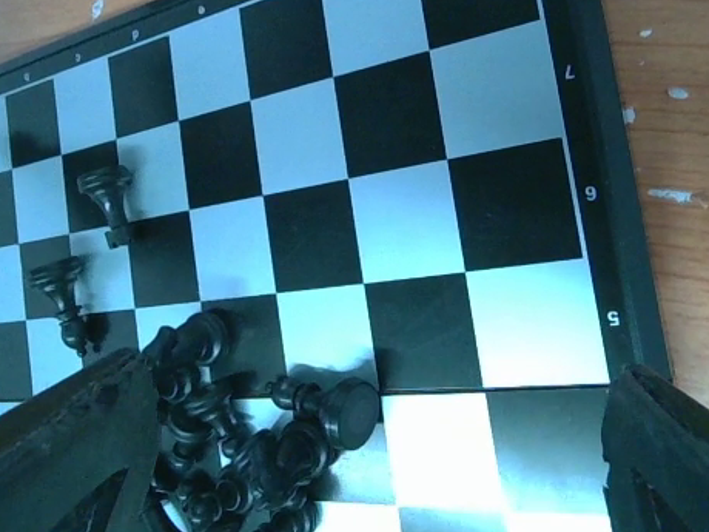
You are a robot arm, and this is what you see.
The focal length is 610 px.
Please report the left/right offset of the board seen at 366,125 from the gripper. left 0.6 cm
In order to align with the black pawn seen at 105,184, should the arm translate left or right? left
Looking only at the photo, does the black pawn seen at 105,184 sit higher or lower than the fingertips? higher
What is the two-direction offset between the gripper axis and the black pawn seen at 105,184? left 9.7 cm, down 2.6 cm
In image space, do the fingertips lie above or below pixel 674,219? below
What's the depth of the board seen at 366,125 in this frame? 18.0 cm
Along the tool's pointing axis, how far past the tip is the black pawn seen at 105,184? 11.3 cm
